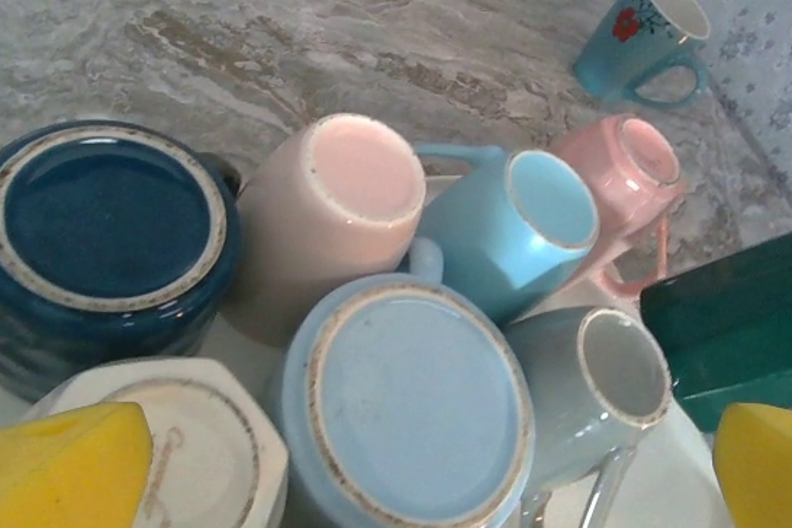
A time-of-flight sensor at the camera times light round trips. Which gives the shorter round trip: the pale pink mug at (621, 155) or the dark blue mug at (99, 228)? the dark blue mug
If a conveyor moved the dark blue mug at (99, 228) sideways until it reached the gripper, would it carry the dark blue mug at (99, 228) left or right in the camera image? right
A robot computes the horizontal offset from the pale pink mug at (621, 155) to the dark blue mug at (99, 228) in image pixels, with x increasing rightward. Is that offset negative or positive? negative
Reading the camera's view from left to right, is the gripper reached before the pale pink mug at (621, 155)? yes
